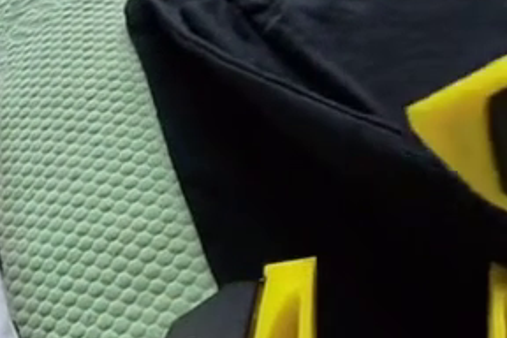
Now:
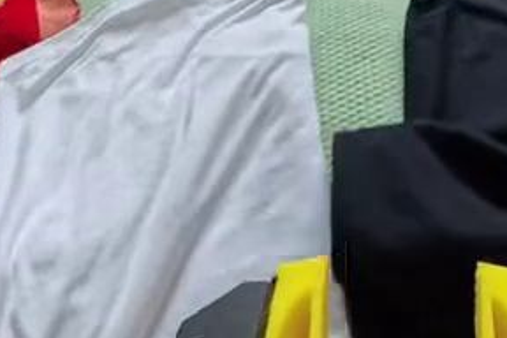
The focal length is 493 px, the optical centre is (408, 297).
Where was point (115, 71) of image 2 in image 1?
out of view
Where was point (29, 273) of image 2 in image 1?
out of view
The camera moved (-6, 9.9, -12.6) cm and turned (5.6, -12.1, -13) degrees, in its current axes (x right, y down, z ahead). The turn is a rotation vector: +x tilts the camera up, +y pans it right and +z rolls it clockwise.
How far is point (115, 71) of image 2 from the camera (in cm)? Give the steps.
Same point in image 1: out of view, so can't triangulate
Estimated depth ≈ 32.4 cm
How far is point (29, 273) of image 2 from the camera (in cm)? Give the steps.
Same point in image 1: out of view, so can't triangulate
Estimated depth ≈ 26.0 cm
